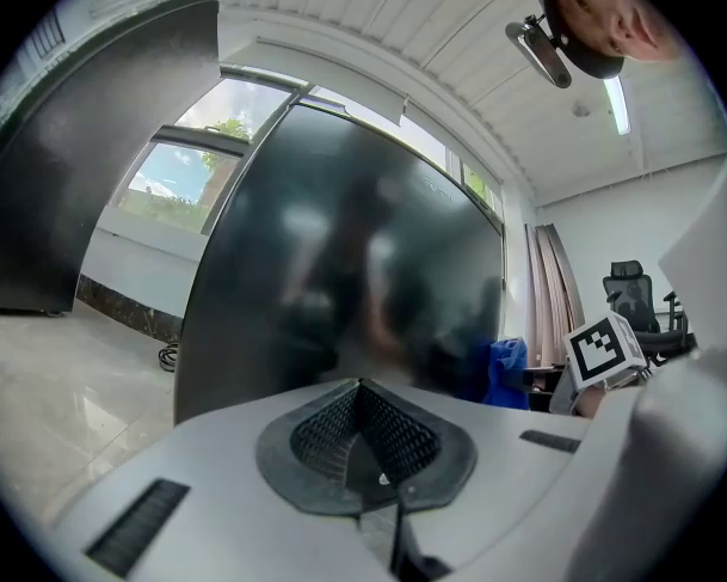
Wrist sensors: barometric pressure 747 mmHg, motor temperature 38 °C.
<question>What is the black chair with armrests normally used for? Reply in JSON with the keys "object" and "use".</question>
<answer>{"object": "chair", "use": "sitting on"}</answer>
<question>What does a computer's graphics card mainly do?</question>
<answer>It processes and produces the images shown on the screen.</answer>
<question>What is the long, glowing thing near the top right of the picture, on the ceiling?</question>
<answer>A ceiling light</answer>
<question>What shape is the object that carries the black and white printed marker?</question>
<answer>It is shaped like a cube.</answer>
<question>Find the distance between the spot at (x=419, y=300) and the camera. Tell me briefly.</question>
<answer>The spot at (x=419, y=300) sits about 18.9 centimeters away.</answer>
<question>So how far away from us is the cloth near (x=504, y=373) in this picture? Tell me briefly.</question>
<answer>Its depth is about 21.0 centimeters.</answer>
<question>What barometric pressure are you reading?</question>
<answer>My barometric pressure reading is 747 mmHg.</answer>
